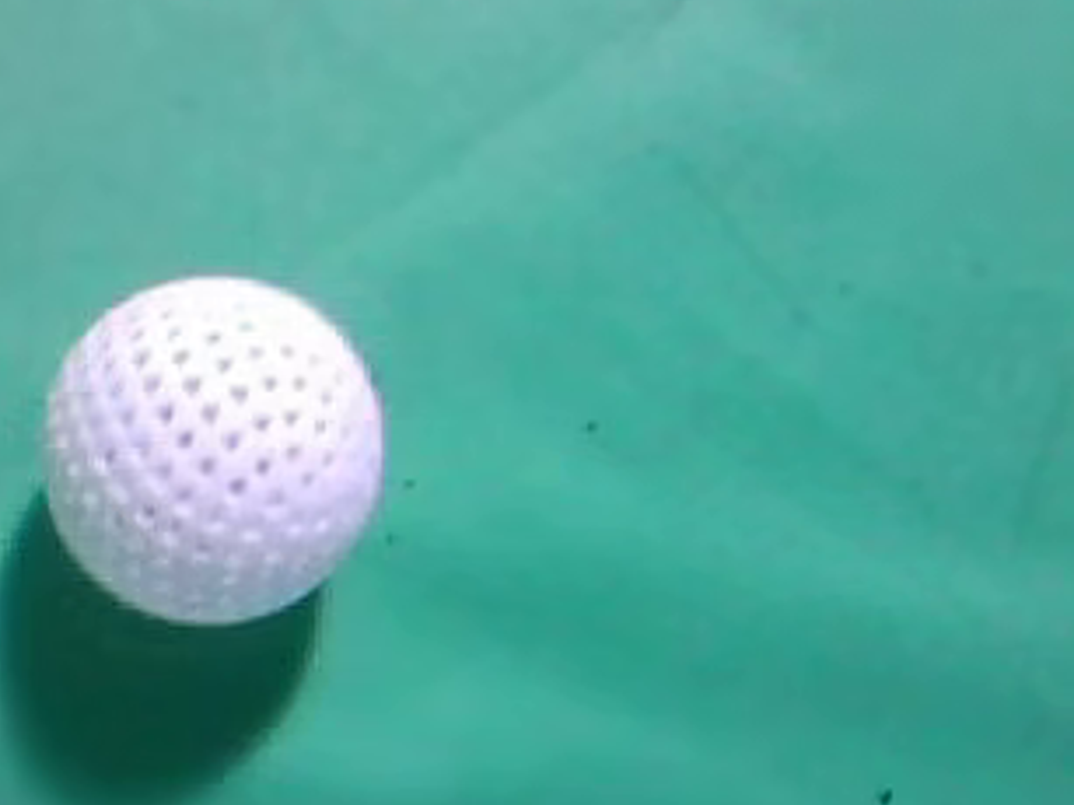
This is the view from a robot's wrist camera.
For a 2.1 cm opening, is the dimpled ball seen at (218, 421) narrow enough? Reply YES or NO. NO
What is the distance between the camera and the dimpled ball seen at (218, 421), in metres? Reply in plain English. From where the picture was taken, the dimpled ball seen at (218, 421) is about 0.176 m away.
